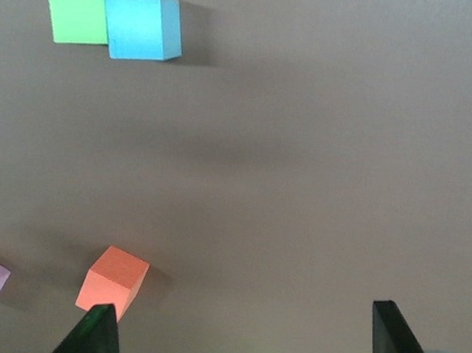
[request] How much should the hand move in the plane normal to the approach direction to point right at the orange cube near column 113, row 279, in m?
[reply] The sideways and vertical offset from the gripper's axis to the orange cube near column 113, row 279 is 0.188 m to the left and 0.146 m down.
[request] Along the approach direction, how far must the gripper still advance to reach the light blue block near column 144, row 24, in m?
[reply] Close to 0.289 m.
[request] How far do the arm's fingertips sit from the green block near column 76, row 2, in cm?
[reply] 38.9 cm away.
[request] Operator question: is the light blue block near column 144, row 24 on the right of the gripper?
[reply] no
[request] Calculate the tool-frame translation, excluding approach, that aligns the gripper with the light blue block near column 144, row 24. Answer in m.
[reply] Aligning the claw with the light blue block near column 144, row 24 in the gripper frame takes 0.117 m to the left and 0.153 m up.
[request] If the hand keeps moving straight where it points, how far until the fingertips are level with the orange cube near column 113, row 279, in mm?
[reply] 364 mm or so.
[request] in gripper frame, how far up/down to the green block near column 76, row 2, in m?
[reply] The up/down offset of the green block near column 76, row 2 from the tool axis, in the end effector's frame, is 0.175 m up.
